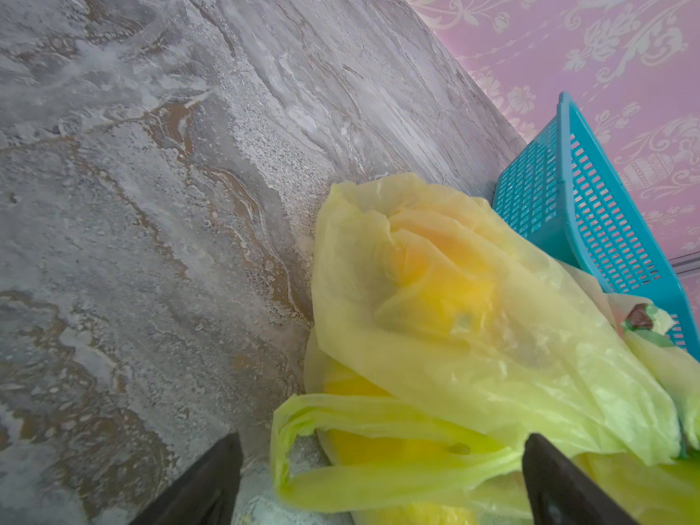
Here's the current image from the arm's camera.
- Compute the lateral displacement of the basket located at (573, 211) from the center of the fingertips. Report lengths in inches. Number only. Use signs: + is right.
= +5.3
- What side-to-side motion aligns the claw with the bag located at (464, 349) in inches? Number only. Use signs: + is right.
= +1.2
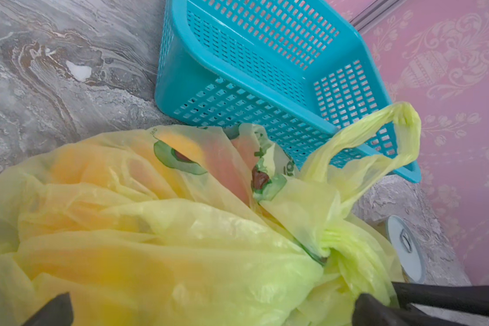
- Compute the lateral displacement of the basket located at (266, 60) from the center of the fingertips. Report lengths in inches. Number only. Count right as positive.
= +3.7
